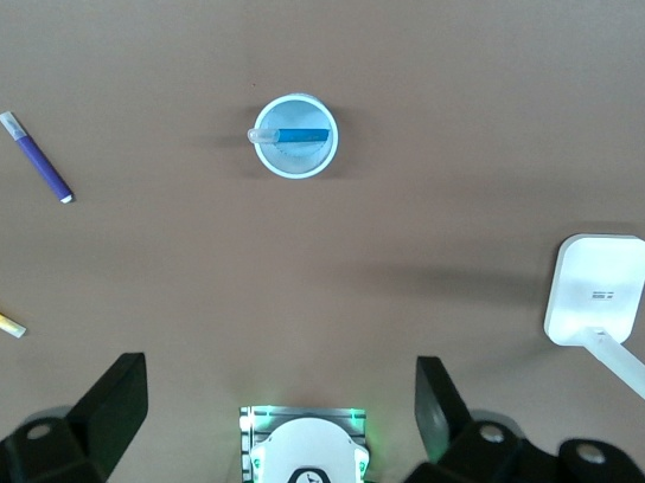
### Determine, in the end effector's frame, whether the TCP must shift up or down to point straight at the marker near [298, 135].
Go up.

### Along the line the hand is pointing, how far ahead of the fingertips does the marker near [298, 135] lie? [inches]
Something like 15.3 in.

